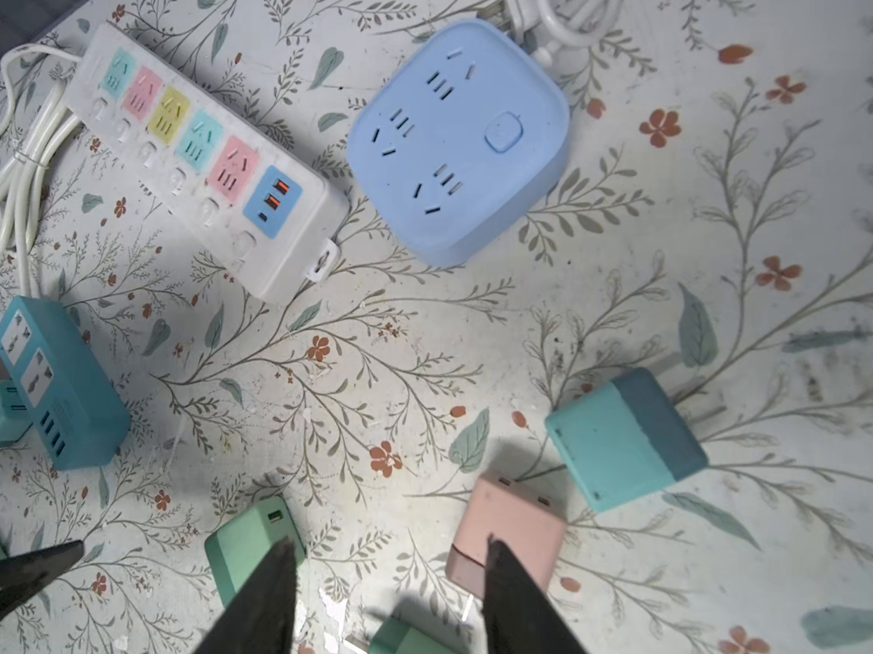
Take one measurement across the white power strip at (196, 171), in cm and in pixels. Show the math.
Actual size ≈ 7.7 cm
Edge pixels: (168, 209), (238, 116)
Size in the image = √((238 - 168)² + (209 - 116)²) = 116 px
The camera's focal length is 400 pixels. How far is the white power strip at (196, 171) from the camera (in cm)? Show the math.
Distance from the camera = focal length · actual size / size in the image = 400 · 7.7 / 116 = 26.6 cm
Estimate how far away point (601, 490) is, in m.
0.16
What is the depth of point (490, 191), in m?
0.18
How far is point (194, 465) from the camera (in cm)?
27.8
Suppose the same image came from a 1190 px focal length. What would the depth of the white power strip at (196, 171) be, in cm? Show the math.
Distance from the camera = focal length · actual size / size in the image = 1190 · 7.7 / 116 = 79.0 cm
